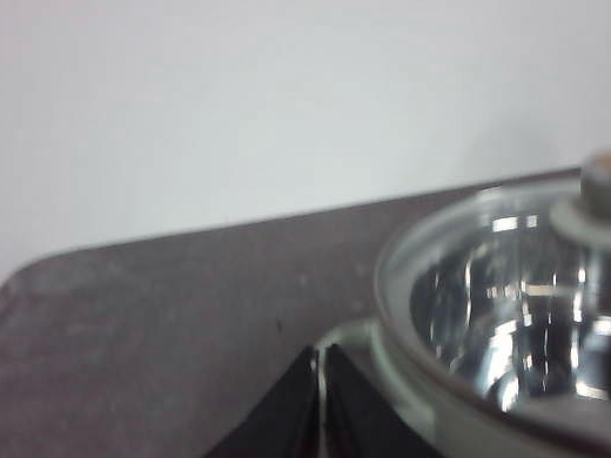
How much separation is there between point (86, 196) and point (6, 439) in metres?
0.388

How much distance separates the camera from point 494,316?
13.76 inches

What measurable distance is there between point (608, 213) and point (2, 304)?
2.154ft

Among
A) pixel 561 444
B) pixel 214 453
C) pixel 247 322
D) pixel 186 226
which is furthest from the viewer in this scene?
pixel 186 226

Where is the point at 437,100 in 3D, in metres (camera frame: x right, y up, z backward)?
(0.184, 0.180, -0.739)

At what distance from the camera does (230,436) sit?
3.40 inches

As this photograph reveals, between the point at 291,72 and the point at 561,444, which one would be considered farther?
the point at 291,72

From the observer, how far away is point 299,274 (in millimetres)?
609

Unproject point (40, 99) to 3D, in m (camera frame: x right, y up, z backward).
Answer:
(-0.336, 0.165, -0.698)

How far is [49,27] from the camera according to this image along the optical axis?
67.0cm

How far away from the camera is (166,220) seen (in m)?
0.770

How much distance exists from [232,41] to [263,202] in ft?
0.723

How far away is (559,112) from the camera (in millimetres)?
761

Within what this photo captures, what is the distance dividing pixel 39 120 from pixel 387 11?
0.470 metres

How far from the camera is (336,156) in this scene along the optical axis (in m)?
0.757

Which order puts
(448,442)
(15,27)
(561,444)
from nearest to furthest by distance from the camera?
(561,444)
(448,442)
(15,27)

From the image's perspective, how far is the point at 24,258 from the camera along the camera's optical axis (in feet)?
2.534

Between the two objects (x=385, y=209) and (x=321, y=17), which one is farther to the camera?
(x=385, y=209)

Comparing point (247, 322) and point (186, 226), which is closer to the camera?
point (247, 322)

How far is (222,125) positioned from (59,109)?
205 mm

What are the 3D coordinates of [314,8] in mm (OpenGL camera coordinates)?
(12, 281, -685)

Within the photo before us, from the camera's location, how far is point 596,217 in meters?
0.228

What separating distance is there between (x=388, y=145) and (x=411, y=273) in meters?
0.483
